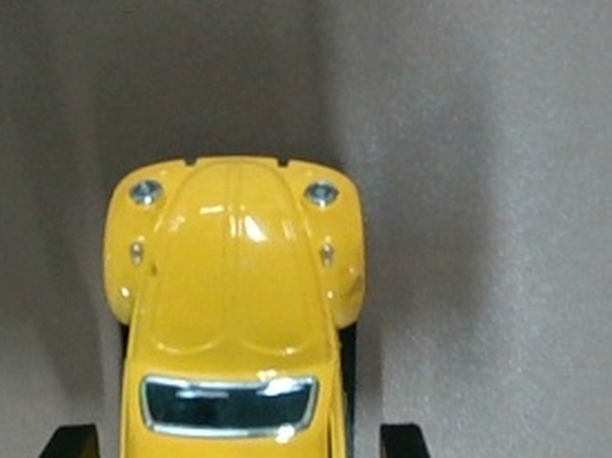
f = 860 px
### Is the car at x=230, y=392 nearer the camera than point x=479, y=332, or is it the reverse?
The car at x=230, y=392 is closest.

### Give me the range from the camera to point x=443, y=150.
Looks like 17.1 cm.

### If you measured from the camera, how much farther would point x=352, y=334 be than point x=303, y=247?
4.2 cm behind.

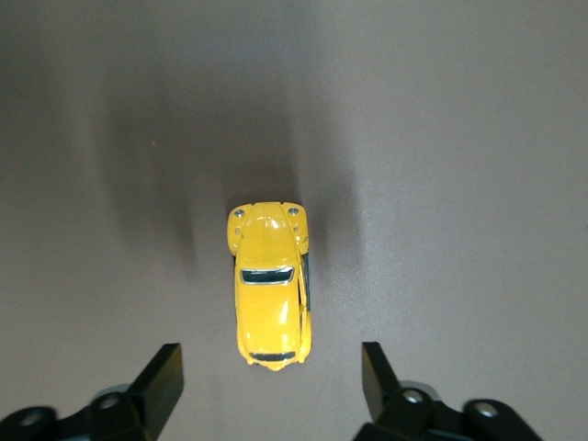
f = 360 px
### Is point x=198, y=81 nearer the camera than the car at x=270, y=296, or is it the reverse?
The car at x=270, y=296 is closest.

### Give me the range from the camera to point x=460, y=424.
Looks like 10.1 cm.

### If you measured from the camera, how much farther would point x=404, y=190 be than point x=161, y=405?
9.2 cm behind.

